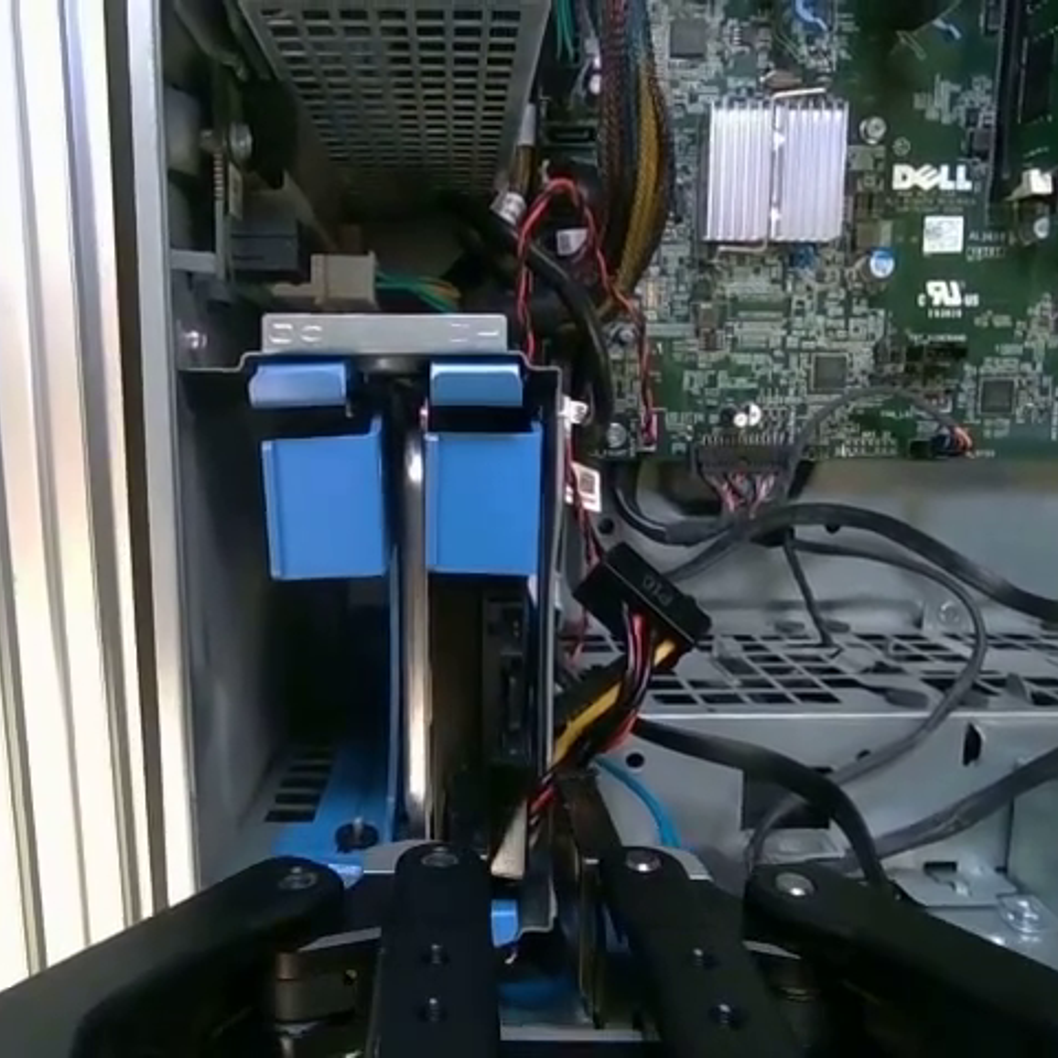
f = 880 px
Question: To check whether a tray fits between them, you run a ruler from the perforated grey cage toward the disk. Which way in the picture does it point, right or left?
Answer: left

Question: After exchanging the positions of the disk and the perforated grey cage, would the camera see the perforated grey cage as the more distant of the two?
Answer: no

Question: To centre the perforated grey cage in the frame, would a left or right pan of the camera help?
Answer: right

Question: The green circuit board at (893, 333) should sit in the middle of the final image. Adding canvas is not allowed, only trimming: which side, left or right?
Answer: left

